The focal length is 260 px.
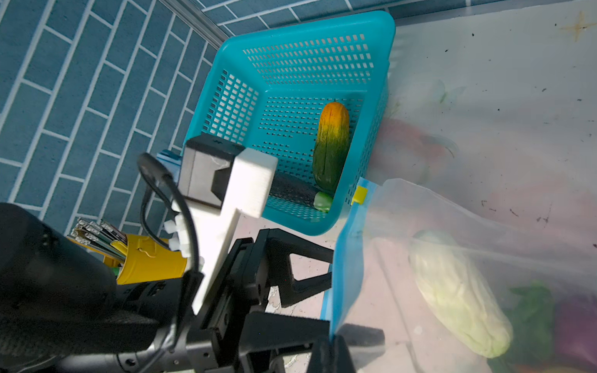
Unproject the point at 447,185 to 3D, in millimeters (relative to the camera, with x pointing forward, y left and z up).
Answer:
(311, -190, 0)

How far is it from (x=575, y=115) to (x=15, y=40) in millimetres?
790

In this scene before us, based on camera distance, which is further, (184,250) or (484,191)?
(484,191)

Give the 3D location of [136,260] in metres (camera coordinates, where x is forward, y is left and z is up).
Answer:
(0.519, 0.298, -0.132)

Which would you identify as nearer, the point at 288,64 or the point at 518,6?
the point at 518,6

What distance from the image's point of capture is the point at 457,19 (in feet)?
1.192

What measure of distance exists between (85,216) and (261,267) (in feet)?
1.855

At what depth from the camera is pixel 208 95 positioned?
0.508m

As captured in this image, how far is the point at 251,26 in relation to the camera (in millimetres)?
634

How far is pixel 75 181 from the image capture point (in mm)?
555

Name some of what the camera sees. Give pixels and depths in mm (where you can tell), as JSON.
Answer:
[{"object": "teal basket", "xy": [310, 39], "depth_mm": 396}, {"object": "light blue zipper", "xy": [346, 262]}]

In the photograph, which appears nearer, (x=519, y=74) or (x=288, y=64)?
(x=519, y=74)

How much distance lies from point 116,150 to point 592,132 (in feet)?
2.520

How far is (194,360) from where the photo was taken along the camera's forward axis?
136 mm

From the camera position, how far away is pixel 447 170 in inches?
12.45

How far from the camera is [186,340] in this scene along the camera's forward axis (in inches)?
5.34

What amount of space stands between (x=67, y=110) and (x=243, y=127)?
309 mm

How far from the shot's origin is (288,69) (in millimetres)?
487
